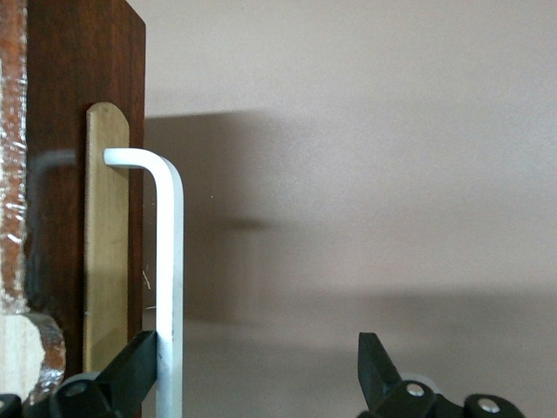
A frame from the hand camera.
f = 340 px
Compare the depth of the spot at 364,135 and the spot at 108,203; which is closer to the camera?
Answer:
spot at 108,203
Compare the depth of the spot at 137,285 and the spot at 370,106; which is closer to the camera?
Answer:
spot at 137,285
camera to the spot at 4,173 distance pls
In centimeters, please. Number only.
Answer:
11.7
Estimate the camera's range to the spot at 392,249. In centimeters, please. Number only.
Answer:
26.4
